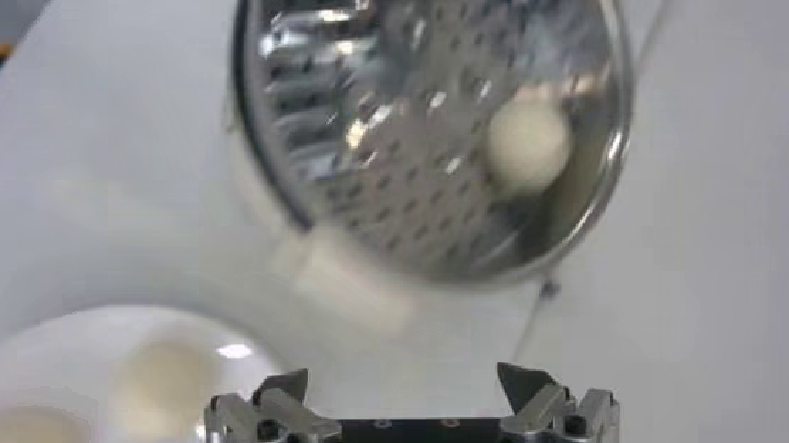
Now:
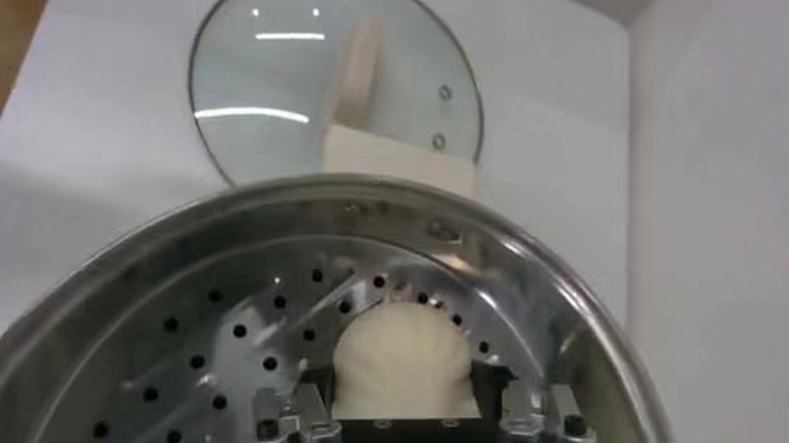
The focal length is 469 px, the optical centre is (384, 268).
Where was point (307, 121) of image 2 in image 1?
out of view
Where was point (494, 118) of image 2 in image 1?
out of view
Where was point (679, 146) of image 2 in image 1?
[680, 62]
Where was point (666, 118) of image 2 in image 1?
[679, 42]
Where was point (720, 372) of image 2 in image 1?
[646, 204]
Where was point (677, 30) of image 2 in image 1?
out of view
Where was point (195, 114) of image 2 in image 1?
out of view
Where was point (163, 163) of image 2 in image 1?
out of view
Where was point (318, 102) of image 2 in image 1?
out of view
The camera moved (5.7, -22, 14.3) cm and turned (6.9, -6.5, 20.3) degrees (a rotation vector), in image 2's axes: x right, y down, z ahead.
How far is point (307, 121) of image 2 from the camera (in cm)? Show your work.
In image 1: out of view, so can't triangulate
Depth: about 43.8 cm
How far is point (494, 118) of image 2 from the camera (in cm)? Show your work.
In image 1: out of view, so can't triangulate
Depth: about 50.3 cm
